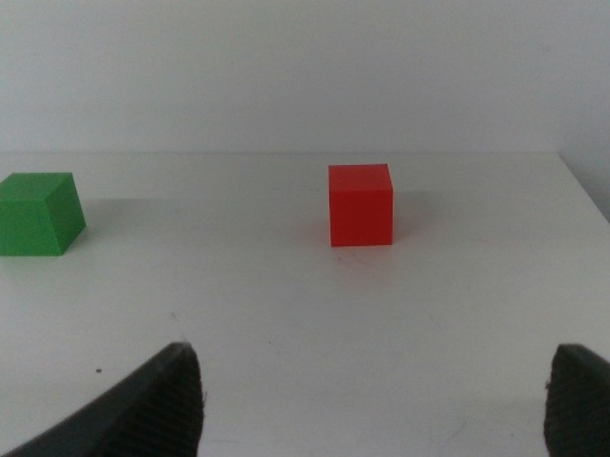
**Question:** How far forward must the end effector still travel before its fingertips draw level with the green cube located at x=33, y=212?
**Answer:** That'd be 317 millimetres.

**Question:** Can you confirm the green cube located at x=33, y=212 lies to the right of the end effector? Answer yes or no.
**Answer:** No.

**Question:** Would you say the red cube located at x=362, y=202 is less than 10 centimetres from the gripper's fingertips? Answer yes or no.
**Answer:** No.

